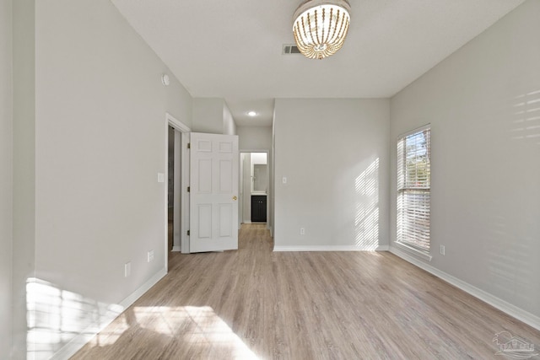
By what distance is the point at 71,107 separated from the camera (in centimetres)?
153

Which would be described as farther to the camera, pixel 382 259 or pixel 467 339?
pixel 382 259

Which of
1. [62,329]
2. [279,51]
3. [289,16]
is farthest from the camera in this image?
[279,51]

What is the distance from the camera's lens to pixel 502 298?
7.02 ft

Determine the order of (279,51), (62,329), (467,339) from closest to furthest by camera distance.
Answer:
(62,329), (467,339), (279,51)

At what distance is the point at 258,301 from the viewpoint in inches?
90.3

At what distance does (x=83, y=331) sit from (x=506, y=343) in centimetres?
306

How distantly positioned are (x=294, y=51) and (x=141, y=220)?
100 inches

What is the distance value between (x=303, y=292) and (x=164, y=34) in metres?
3.11

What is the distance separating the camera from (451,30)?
234cm

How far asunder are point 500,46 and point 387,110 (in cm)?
200

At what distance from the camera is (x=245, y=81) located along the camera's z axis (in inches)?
138

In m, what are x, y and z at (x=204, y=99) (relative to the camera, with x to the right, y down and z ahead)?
(-1.20, -1.48, 4.20)

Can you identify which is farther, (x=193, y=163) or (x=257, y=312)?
(x=193, y=163)

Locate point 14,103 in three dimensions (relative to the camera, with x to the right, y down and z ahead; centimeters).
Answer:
(-143, -43, 129)

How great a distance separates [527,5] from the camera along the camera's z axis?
1.95 meters

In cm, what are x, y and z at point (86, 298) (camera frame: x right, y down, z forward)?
(-133, 86, 167)

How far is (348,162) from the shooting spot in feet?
13.6

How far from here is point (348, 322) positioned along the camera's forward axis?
1.94m

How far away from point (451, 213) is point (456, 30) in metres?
2.00

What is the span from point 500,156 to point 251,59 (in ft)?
9.31

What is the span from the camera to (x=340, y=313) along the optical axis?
2.08 metres

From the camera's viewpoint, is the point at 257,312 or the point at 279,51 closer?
the point at 257,312
